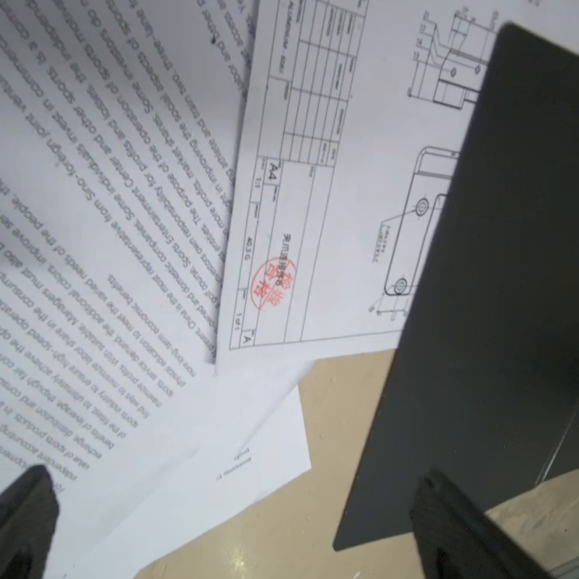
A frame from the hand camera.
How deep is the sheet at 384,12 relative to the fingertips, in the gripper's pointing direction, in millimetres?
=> ~121 millimetres
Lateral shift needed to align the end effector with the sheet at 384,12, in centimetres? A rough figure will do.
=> 6 centimetres right
